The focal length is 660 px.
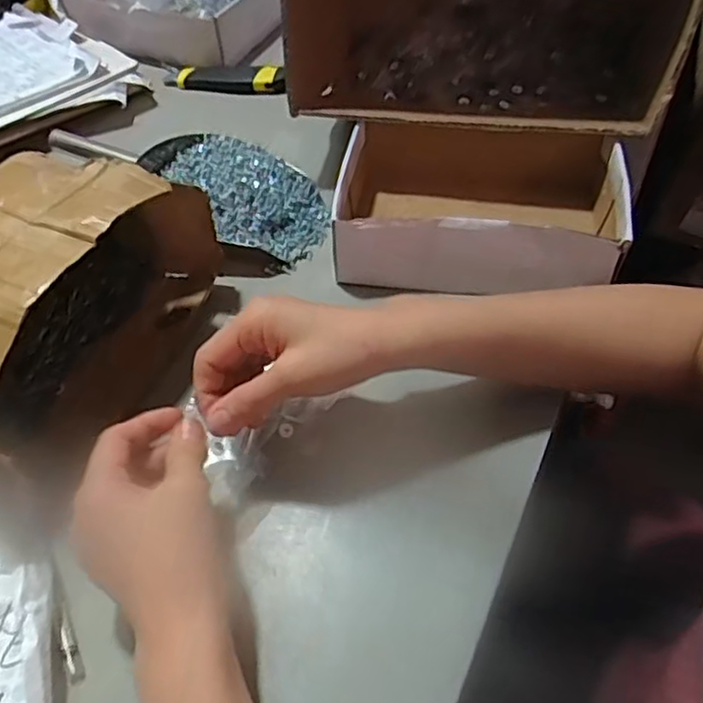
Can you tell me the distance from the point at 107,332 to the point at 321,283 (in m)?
0.181

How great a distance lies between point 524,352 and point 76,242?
0.959ft

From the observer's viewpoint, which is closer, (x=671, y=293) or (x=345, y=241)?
(x=671, y=293)

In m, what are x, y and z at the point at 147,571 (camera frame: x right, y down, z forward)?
(-0.103, 0.111, 0.334)

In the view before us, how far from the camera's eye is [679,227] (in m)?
0.900

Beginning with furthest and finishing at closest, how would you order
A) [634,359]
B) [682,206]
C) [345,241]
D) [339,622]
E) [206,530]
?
[682,206], [345,241], [634,359], [339,622], [206,530]

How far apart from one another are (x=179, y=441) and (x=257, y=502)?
85mm

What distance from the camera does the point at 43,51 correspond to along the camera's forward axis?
0.767 metres

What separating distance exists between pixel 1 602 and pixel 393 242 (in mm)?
367

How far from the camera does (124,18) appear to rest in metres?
0.788

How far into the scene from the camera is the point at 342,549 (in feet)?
1.367

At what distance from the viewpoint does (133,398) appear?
21.11 inches

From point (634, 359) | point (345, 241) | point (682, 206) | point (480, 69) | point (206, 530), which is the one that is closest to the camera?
point (206, 530)

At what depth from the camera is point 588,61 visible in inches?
26.30

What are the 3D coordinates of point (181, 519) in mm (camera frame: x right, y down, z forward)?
(-88, 87, 343)

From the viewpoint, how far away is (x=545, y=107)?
24.63 inches

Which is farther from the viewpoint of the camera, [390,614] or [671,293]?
[671,293]

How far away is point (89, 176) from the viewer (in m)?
0.470

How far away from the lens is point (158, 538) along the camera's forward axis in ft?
1.113

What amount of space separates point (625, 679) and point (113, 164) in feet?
1.782

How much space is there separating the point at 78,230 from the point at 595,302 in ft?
1.102

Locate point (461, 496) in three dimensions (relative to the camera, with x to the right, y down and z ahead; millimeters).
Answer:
(73, 96, 436)

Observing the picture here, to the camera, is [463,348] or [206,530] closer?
[206,530]
